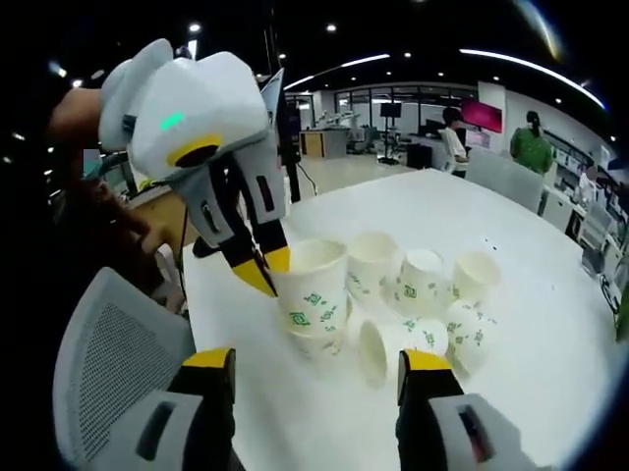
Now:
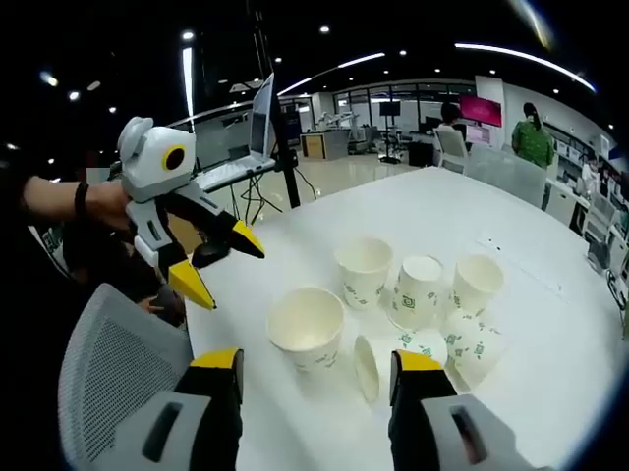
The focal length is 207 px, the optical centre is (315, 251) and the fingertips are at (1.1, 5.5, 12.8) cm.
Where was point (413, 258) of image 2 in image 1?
[416, 251]
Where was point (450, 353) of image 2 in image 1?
[451, 341]
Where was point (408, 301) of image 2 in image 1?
[410, 291]
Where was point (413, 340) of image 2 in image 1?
[417, 326]
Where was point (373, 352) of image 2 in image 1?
[381, 335]
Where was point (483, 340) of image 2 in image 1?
[482, 328]
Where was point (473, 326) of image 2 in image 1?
[472, 315]
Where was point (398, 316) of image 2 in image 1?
[400, 305]
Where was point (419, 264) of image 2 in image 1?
[421, 256]
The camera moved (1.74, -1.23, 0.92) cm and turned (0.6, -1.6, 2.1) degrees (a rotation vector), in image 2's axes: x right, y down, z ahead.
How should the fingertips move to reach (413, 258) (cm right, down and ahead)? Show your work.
Same point in image 1: (416, 251)
Lens distortion: too large to triangulate
Estimated depth ≈ 23.4 cm
Right of the camera ≈ 12.1 cm
Down from the camera ≈ 0.9 cm
From the fingertips = (right, down, depth) − fingertips = (12.1, 0.9, 23.4) − (1.1, 5.5, 12.8) = (11.0, -4.6, 10.6) cm
If I closed now, would that point be between the fingertips? no
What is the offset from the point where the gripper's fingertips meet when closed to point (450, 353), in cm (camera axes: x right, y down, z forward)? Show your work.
Same point in image 1: (451, 341)
Lens distortion: significant, but it mostly cancels in the depth
With the camera's turn undone = (451, 341) rotated by (-0.6, 1.6, -2.1) degrees = (463, 340)
Disparity in x = 463 − 450 = 13 px
Pixels from centre = 463 − 315 = 148 px
Depth = (focal length × move right − pixels from centre × move ahead) / disparity = (207 × 1.74 − 148 × 0.92) / 13 = (360.18 − 136.16) / 13 = 224.02 / 13 = 17.2 cm
Right of the camera ≈ 15.0 cm
Down from the camera ≈ 11.4 cm
From the fingertips = (right, down, depth) − fingertips = (15.0, 11.4, 17.2) − (1.1, 5.5, 12.8) = (13.9, 5.9, 4.4) cm
If I closed now, would that point be between the fingertips? no
